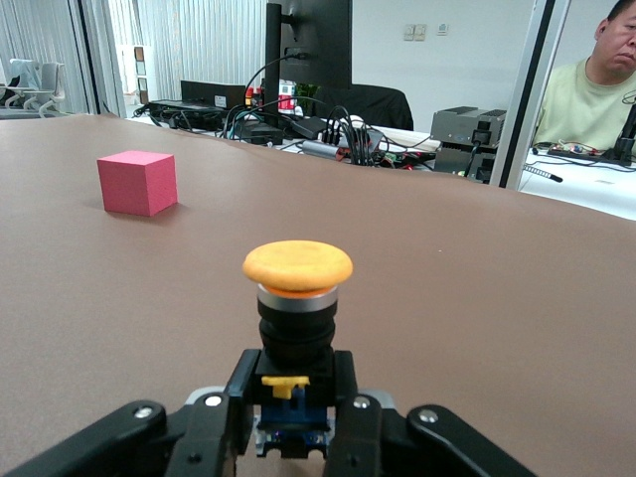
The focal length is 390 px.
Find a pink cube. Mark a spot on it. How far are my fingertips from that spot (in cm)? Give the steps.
Where the fingertips would meet: at (296, 388), depth ≈ 16.4 cm
Pink cube: at (137, 179), depth ≈ 41.3 cm
Forward = object depth - fingertip depth = 41.3 - 16.4 = 24.9 cm
Right of the fingertips ≈ -18.8 cm
Down from the fingertips ≈ -13.1 cm
Straight-line distance = sqrt(forward^2 + right^2 + down^2) = sqrt(24.9^2 + (-18.8)^2 + (-13.1)^2) = 33.8 cm
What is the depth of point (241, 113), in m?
0.976
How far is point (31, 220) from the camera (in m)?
0.400
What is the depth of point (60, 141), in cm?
77.5
